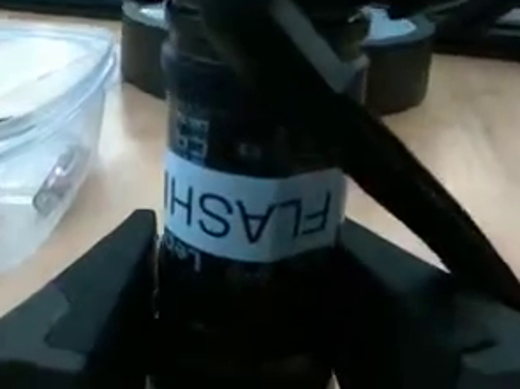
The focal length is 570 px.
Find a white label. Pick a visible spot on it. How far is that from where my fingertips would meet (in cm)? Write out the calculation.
Where the fingertips would meet: at (236, 234), depth ≈ 11.0 cm
White label: at (254, 219), depth ≈ 7.4 cm
Forward = object depth − fingertip depth = 7.4 − 11.0 = -3.6 cm
Right of the fingertips ≈ -0.1 cm
Down from the fingertips ≈ -0.8 cm
Total distance = √(forward² + right² + down²) = √((-3.6)² + (-0.1)² + (-0.8)²) = 3.7 cm
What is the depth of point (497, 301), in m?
0.069
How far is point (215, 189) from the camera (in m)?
0.074
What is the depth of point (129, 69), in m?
0.329
